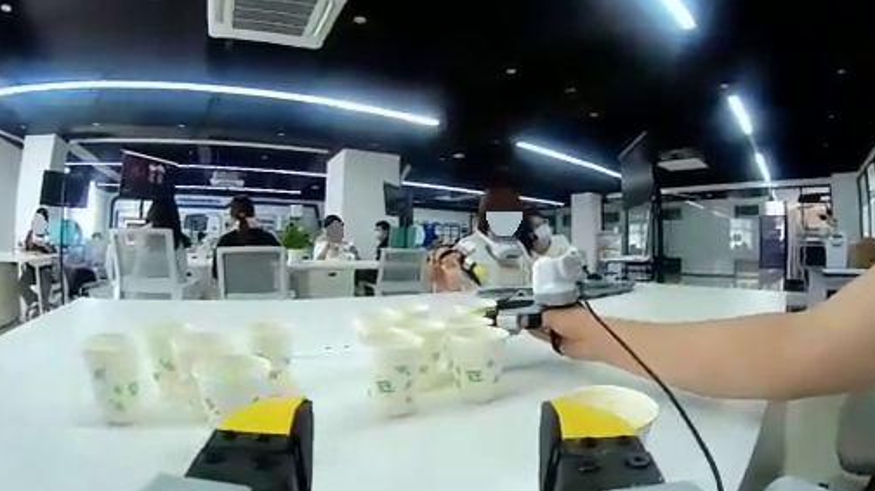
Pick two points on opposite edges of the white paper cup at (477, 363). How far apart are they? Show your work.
Physical size ~ 6.4 cm
Opposite edges: (446, 358), (501, 368)
Size in the image = sqrt((501 - 446)**2 + (368 - 358)**2) = 56 px
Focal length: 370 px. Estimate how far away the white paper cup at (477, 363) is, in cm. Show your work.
Distance = focal length * physical size / size in the image = 370 * 6.4 / 56 = 42.3 cm
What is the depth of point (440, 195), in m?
5.93
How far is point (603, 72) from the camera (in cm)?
308.3
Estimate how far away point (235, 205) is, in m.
2.18
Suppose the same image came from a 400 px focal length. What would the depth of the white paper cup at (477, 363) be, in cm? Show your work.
Distance = focal length * physical size / size in the image = 400 * 6.4 / 56 = 45.7 cm
